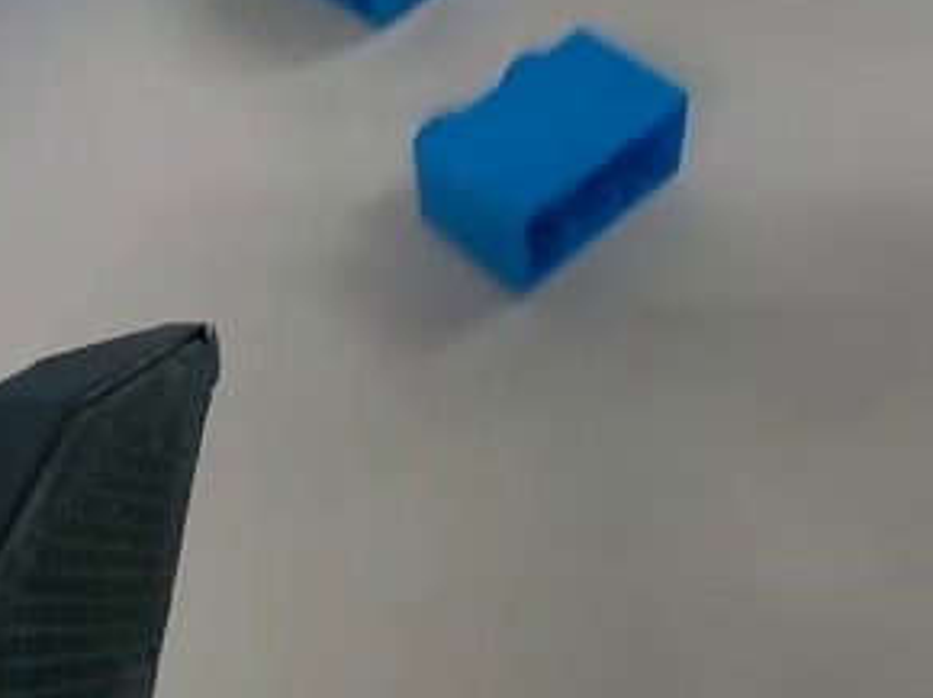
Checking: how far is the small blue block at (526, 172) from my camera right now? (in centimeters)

Maybe 16.0 cm.

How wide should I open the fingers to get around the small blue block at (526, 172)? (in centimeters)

It's about 2.4 cm across.

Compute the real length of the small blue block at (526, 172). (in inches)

I'd say 1.4 in.

